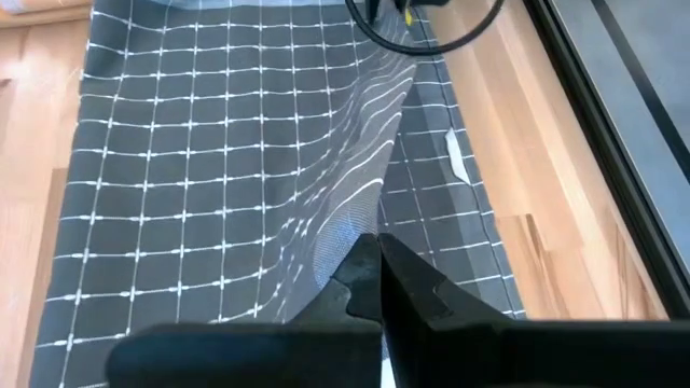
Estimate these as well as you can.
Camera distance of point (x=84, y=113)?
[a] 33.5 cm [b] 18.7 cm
a

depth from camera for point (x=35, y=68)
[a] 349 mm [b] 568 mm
a

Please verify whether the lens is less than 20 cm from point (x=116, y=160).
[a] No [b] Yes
a

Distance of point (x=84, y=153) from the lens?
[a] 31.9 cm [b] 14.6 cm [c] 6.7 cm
a

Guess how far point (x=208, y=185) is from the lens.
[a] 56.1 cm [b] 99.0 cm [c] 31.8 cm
c

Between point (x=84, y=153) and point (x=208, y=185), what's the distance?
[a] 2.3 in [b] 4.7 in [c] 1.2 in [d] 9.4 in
b

